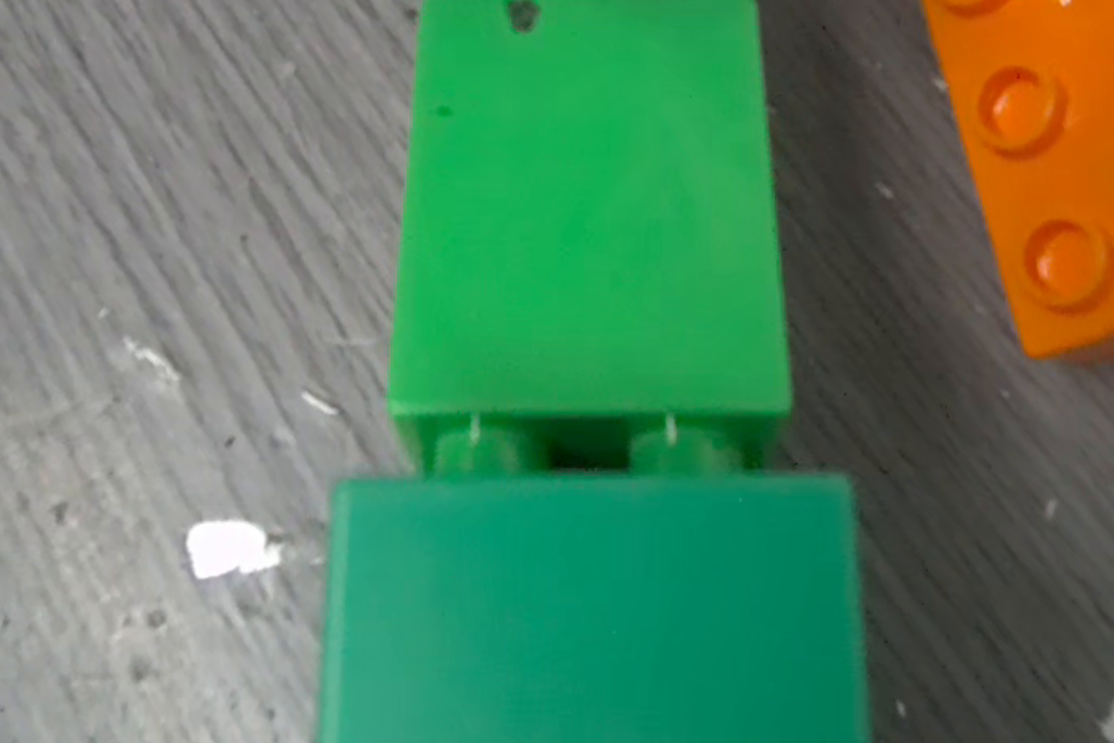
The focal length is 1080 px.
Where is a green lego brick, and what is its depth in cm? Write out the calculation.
Pixel: (590, 684)
Endpoints: (323, 669), (864, 669)
Apparent size = 864 - 323 = 541 px
Real size ≈ 3.2 cm
Distance from the camera = focal length × real size / apparent size = 1080 × 3.2 / 541 = 6.4 cm
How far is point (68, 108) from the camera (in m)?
0.15
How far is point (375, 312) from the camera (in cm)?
13.5
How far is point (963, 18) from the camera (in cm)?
12.0
